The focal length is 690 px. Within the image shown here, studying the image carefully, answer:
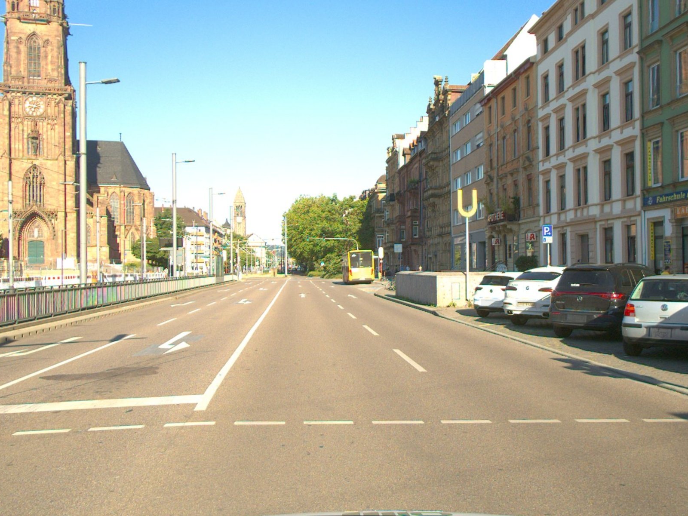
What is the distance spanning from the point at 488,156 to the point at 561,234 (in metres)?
16.8

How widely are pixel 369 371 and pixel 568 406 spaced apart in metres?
3.37

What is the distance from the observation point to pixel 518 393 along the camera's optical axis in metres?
8.73

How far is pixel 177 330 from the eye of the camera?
1843 cm

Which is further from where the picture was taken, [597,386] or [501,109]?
[501,109]

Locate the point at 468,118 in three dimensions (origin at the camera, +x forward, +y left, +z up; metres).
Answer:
(67.01, -12.07, 12.93)

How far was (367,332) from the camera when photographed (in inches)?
680

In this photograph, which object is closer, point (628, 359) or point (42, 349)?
point (628, 359)

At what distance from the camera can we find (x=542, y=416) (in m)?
7.26

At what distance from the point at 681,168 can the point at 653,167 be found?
2396 millimetres

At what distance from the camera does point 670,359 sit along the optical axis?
1184 centimetres

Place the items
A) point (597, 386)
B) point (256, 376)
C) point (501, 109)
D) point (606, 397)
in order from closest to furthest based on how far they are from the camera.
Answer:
point (606, 397), point (597, 386), point (256, 376), point (501, 109)

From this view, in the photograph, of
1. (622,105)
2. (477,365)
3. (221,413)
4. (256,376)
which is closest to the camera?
(221,413)

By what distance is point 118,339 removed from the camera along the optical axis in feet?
54.4

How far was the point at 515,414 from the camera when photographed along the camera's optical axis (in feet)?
24.4

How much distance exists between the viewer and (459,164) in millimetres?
70158

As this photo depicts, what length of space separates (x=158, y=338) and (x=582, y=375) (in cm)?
1003

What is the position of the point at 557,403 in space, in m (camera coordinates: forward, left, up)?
(7.99, -2.48, -1.61)

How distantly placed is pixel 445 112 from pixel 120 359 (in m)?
68.3

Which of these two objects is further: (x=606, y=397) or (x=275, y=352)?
(x=275, y=352)

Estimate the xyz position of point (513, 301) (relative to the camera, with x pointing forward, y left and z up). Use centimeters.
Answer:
(1885, -463, -113)

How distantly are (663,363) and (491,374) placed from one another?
10.5ft

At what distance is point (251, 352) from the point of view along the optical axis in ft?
41.6
